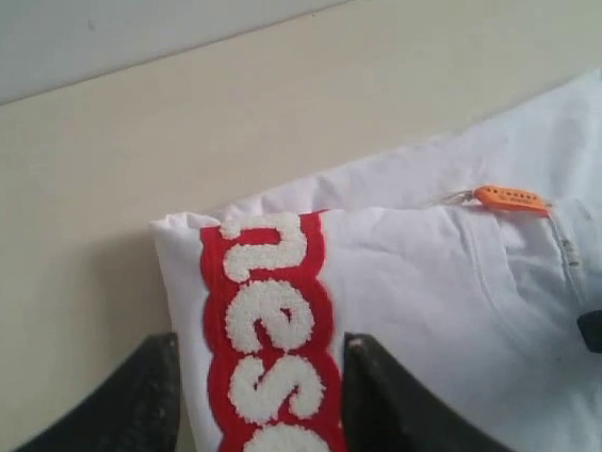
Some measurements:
Give the pixel coordinates of an orange tag. -> (508, 198)
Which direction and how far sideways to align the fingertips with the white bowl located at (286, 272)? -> I don't see the white bowl anywhere in the frame.
